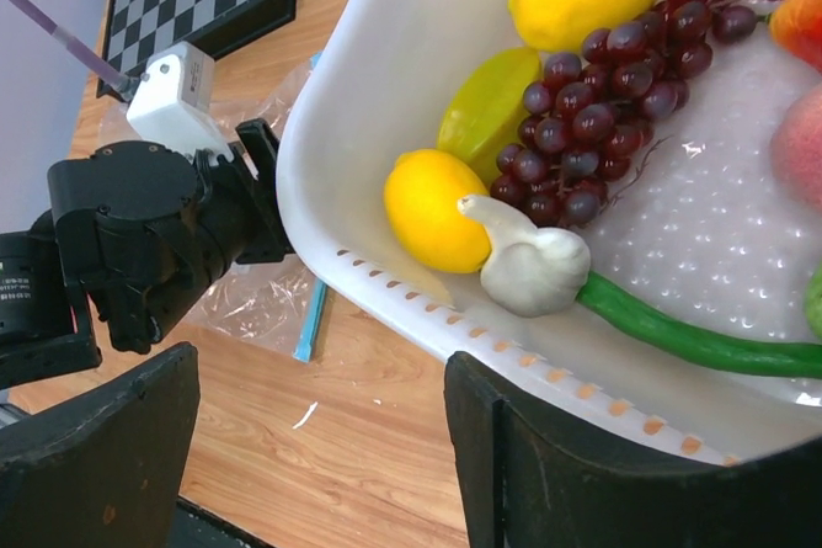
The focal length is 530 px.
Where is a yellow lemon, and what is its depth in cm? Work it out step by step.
Position in the image: (432, 179)
Endpoints: (432, 149), (440, 270)
Apparent span = √((440 - 432)² + (270 - 149)²) = 121 px
Physical span ≈ 7.5 cm
Depth = focal length × physical span / apparent span = 530 × 7.5 / 121 = 32.9 cm
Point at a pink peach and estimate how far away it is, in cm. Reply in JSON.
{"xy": [820, 142], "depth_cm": 22.6}
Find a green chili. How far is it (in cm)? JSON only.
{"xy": [710, 350], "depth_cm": 27.2}
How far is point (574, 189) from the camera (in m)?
0.31
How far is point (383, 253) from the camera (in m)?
0.32
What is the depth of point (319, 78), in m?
0.31
